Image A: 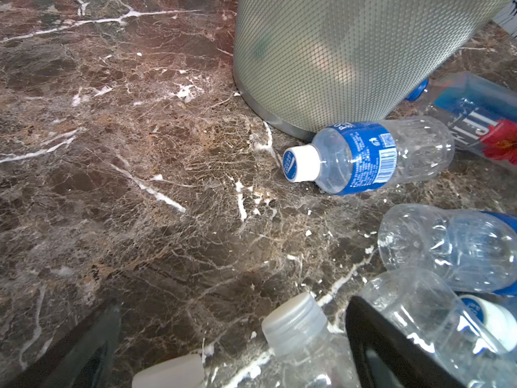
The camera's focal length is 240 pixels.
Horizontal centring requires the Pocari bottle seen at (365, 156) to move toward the left.
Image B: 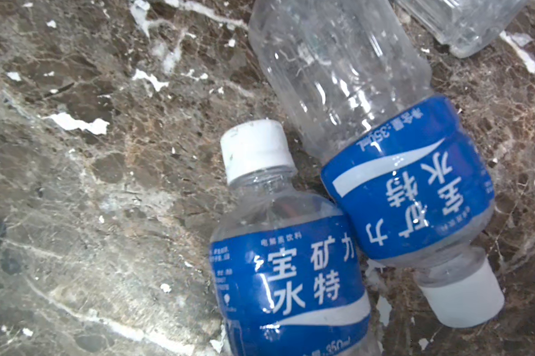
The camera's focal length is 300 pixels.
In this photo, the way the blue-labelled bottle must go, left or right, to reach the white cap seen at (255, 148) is left.
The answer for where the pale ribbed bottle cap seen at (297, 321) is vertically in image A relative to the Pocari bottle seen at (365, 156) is down.
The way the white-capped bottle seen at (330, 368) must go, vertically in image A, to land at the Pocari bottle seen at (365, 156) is up.
